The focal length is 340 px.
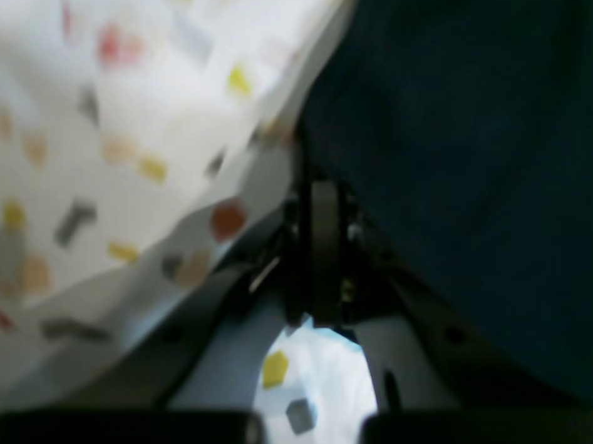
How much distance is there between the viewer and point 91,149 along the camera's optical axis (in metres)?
0.115

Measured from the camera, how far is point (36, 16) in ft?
0.353

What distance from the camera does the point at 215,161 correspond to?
12.5 cm

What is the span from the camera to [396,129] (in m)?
0.144

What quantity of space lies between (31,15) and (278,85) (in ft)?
0.256

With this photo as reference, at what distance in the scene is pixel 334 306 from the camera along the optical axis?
101 mm

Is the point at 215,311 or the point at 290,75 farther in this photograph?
the point at 290,75

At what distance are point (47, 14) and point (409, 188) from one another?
142 millimetres

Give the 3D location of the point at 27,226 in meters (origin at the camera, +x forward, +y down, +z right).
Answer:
(0.110, 0.001, -0.084)

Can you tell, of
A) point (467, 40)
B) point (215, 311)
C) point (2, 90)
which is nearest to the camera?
point (215, 311)

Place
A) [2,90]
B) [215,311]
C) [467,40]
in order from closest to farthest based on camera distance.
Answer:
1. [215,311]
2. [2,90]
3. [467,40]

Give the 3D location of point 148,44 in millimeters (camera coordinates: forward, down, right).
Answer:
(118, -60, -50)

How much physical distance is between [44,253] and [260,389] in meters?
0.087

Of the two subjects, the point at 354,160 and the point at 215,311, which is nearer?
the point at 215,311

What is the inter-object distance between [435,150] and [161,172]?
0.112 m

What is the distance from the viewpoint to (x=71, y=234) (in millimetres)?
114

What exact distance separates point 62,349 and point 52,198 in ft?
0.159

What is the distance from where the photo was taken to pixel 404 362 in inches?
2.70

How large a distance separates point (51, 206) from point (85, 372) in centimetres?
5.5

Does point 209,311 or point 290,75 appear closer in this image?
point 209,311

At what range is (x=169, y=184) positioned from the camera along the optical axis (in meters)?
0.121

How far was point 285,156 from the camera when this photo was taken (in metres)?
0.132

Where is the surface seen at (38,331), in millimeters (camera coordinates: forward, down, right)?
(112, 35, -81)
